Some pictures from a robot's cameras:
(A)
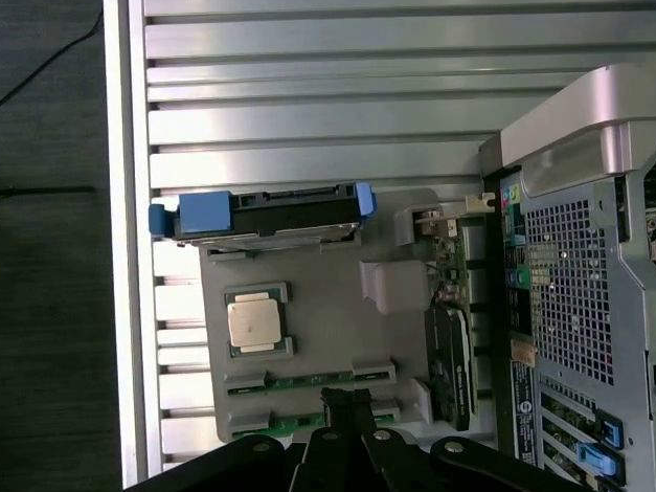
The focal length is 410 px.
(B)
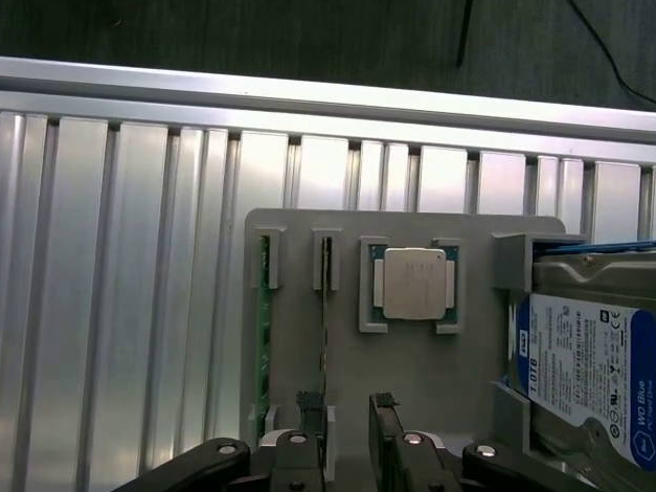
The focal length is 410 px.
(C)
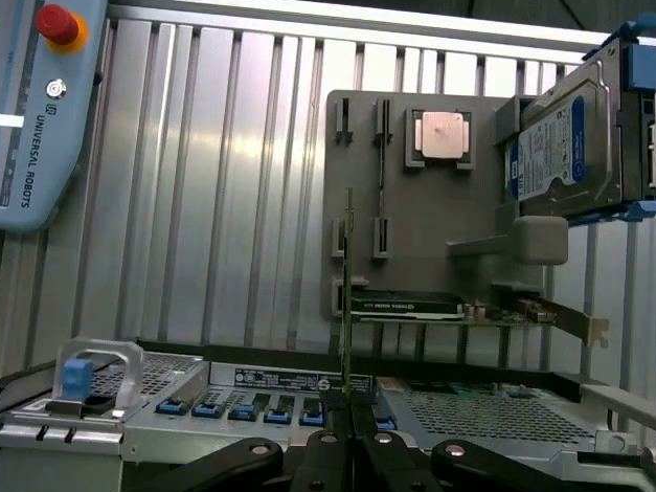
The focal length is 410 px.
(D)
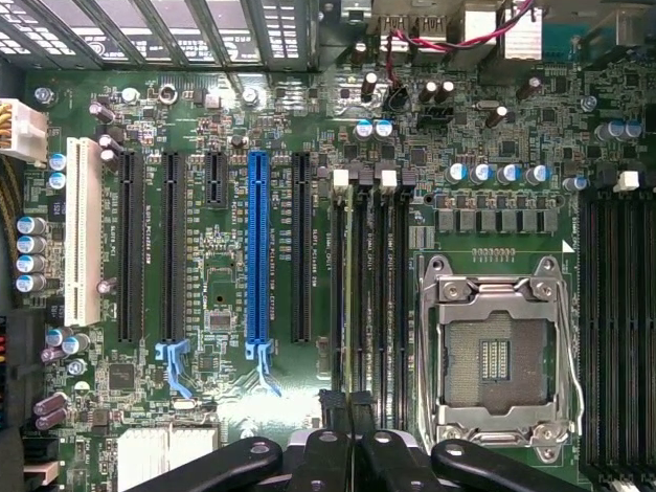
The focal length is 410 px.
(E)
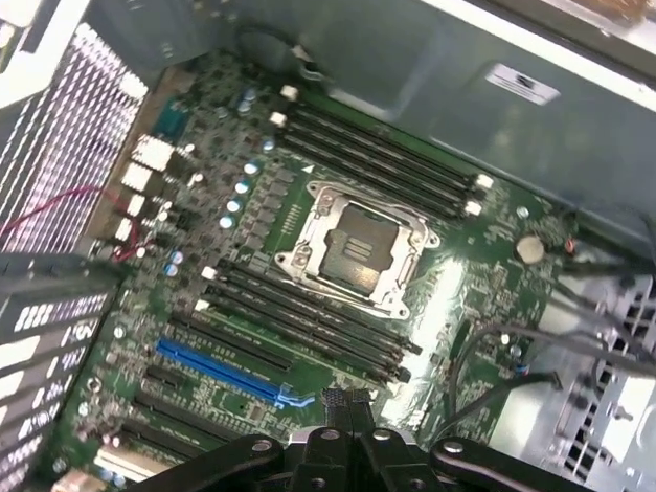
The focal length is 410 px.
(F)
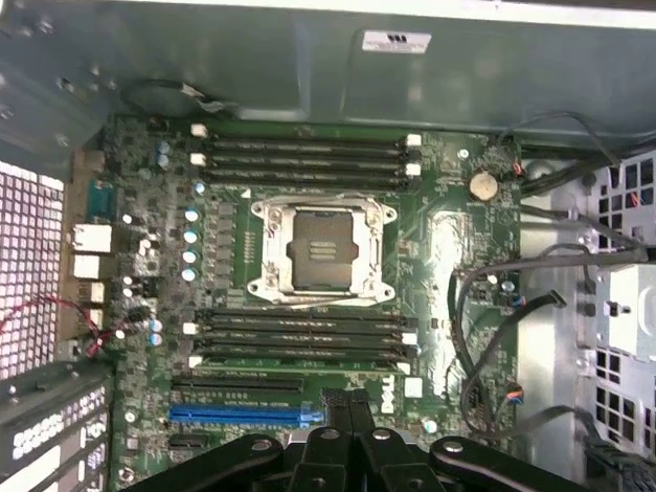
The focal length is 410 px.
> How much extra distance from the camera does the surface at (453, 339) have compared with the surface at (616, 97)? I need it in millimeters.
The surface at (453, 339) is farther by 61 mm.
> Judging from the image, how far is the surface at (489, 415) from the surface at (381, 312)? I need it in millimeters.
104 mm
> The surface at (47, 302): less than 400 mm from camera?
yes
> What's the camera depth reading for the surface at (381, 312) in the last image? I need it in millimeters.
Roughly 292 mm.
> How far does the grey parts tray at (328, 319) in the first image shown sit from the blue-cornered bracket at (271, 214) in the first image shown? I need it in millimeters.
Roughly 170 mm in a straight line.
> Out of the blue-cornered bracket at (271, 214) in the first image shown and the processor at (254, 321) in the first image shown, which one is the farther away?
It's the processor.
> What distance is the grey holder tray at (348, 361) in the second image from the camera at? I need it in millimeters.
Estimated at 259 mm.
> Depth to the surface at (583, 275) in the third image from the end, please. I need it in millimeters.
Close to 205 mm.
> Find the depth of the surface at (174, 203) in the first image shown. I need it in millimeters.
Roughly 373 mm.
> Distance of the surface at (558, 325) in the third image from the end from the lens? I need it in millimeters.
Looks like 203 mm.
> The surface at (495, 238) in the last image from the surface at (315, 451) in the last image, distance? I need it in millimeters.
I'd say 245 mm.
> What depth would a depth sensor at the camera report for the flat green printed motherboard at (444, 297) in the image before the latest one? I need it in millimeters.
Estimated at 296 mm.
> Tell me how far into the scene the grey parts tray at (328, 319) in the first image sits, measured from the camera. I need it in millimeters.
Depth: 365 mm.
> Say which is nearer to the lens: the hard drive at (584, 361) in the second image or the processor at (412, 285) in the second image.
The hard drive is closest.
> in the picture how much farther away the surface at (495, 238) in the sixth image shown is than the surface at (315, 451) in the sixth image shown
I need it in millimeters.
By about 203 mm.
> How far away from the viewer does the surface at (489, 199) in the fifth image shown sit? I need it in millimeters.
Looks like 301 mm.
